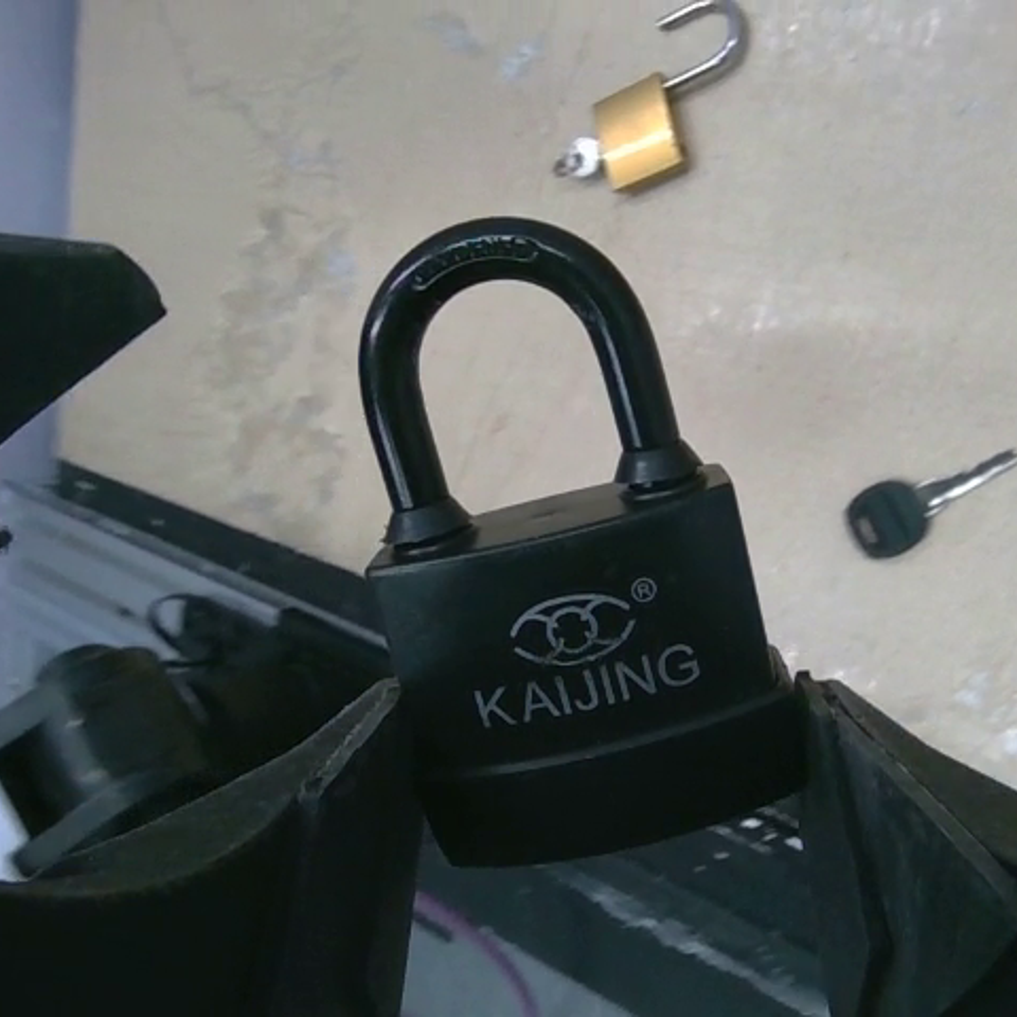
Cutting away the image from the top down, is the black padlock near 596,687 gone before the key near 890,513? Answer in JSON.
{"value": "no"}
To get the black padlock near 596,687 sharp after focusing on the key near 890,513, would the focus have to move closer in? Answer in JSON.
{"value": "yes"}
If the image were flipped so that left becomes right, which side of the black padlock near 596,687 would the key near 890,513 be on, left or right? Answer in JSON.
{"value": "left"}
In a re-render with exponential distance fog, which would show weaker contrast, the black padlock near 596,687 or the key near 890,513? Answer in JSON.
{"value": "the key"}
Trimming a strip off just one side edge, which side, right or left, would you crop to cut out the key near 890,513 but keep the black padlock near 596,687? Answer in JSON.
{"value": "right"}
